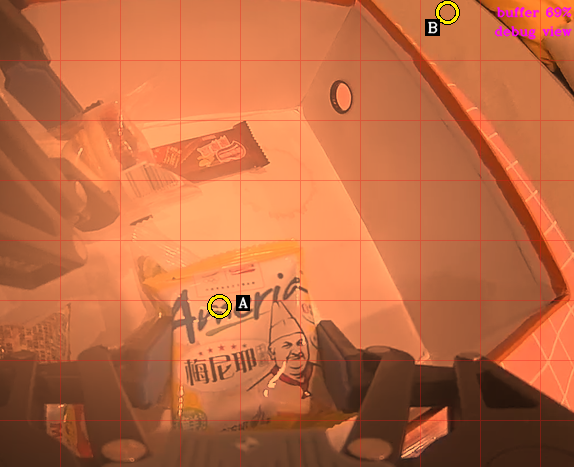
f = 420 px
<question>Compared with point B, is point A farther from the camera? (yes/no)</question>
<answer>No.</answer>
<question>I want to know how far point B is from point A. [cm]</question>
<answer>64.3 centimetres.</answer>
